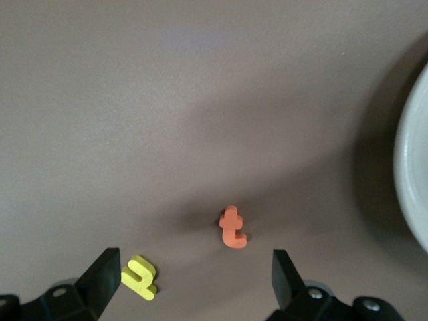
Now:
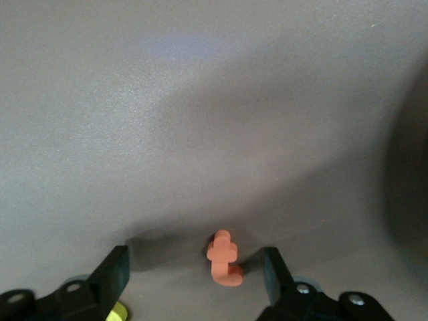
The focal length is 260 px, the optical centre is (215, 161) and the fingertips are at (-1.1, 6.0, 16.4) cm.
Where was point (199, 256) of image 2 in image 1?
[213, 224]
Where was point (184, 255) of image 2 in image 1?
[201, 224]
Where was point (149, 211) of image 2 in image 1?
[175, 190]
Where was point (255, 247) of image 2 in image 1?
[256, 219]
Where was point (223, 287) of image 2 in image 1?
[231, 248]
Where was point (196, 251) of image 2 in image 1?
[210, 220]
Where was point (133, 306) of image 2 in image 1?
[160, 266]
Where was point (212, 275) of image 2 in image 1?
[223, 239]
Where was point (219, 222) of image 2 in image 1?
[228, 199]
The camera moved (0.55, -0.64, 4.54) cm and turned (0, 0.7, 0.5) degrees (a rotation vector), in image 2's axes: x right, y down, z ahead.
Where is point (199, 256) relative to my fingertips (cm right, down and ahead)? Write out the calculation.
Same point in image 1: (213, 224)
Lens distortion: small
With the camera's turn undone = (213, 224) rotated by (0, -0.7, -0.5) degrees = (210, 224)
Parallax in y = 224 − 256 = -32 px
Pixels from centre = 224 − 161 = 63 px
Depth = (focal length × move down − pixels from centre × move ahead) / parallax = (260 × (-0.64) − 63 × 4.54) / (-32) = (-166.4 − 286.02) / (-32) = -452.42 / (-32) = 14.1 cm
Right of the camera = (x − centre x) × depth / focal length = (199 − 215) × 14.1 / 260 = -0.9 cm
Down from the camera = (y − centre y) × depth / focal length = (256 − 161) × 14.1 / 260 = 5.2 cm
Offset = (right, down, depth) − fingertips = (-0.9, 5.2, 14.1) − (-1.1, 6.0, 16.4) = (0.2, -0.8, -2.3) cm
Between the fingers? maybe
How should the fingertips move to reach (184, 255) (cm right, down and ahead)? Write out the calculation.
Same point in image 1: (201, 224)
Lens distortion: small
With the camera's turn undone = (201, 224) rotated by (0, -0.7, -0.5) degrees = (198, 224)
Parallax in y = 224 − 255 = -31 px
Pixels from centre = 224 − 161 = 63 px
Depth = (focal length × move down − pixels from centre × move ahead) / parallax = (260 × (-0.64) − 63 × 4.54) / (-31) = (-166.4 − 286.02) / (-31) = -452.42 / (-31) = 14.6 cm
Right of the camera = (x − centre x) × depth / focal length = (184 − 215) × 14.6 / 260 = -1.7 cm
Down from the camera = (y − centre y) × depth / focal length = (255 − 161) × 14.6 / 260 = 5.3 cm
Offset = (right, down, depth) − fingertips = (-1.7, 5.3, 14.6) − (-1.1, 6.0, 16.4) = (-0.6, -0.7, -1.8) cm
Between the fingers? yes
